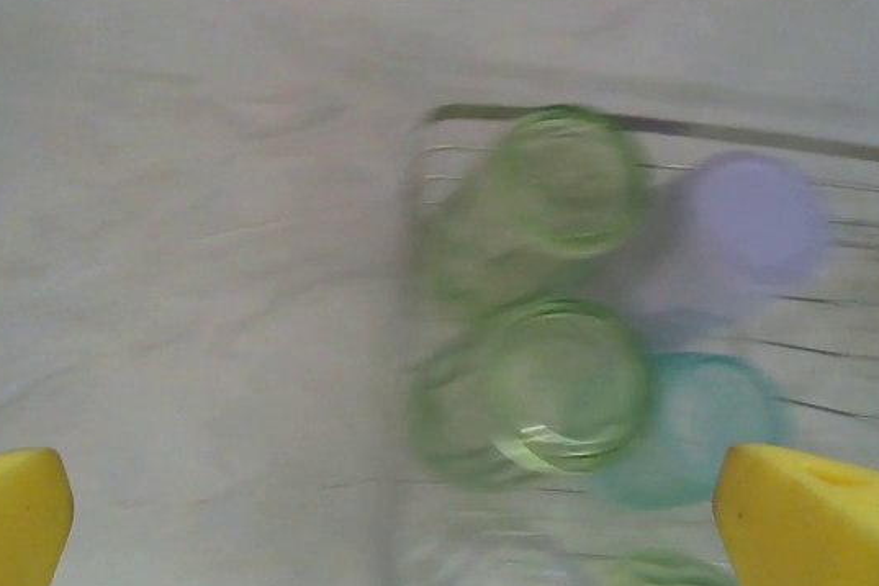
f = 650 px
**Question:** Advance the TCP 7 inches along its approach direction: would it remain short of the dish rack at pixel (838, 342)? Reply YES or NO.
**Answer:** YES

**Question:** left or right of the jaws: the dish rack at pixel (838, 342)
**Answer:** Right

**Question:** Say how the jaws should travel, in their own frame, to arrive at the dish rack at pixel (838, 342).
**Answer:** Right by 11.5 inches, then down by 6.6 inches, then forward by 10.7 inches

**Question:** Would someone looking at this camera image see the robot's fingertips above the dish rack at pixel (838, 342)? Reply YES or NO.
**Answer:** NO

